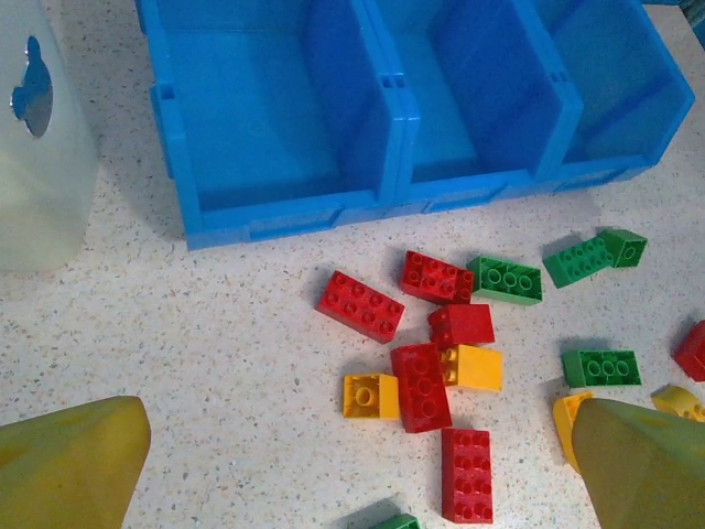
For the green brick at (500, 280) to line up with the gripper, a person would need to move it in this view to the left.
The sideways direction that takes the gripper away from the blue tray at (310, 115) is right.
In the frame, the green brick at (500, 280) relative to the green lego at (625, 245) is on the left.
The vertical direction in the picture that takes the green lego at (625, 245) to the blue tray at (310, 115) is up.
